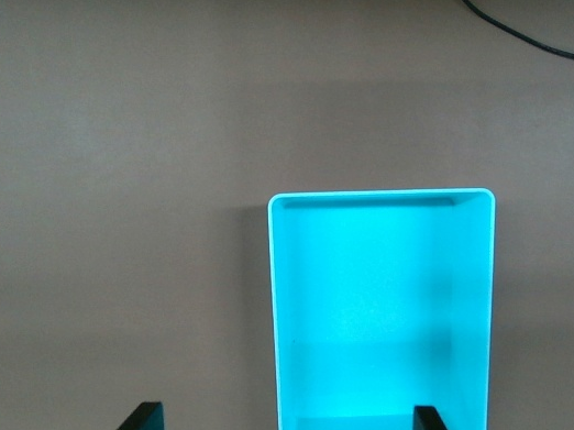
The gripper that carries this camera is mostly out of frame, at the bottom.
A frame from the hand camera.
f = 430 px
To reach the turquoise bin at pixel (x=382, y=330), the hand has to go right.
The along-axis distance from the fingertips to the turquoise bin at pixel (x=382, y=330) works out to 39cm.
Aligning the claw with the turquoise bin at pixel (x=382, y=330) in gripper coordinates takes 10cm to the right and 8cm down.
